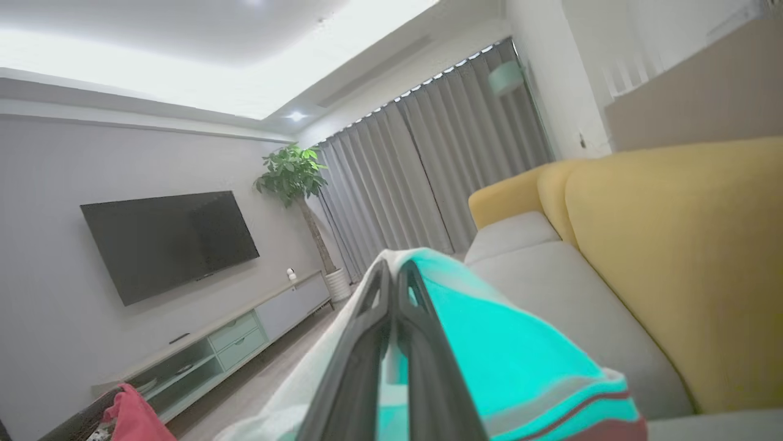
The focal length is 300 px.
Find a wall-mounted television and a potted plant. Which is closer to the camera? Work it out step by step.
Wall-mounted television: at (171, 242), depth ≈ 229.0 cm
Potted plant: at (290, 174), depth ≈ 347.9 cm
Compare the depths: 229.0 < 347.9
Closer to the camera: wall-mounted television
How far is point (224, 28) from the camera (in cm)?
218.9
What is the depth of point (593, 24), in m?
1.438
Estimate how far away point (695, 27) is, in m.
1.013
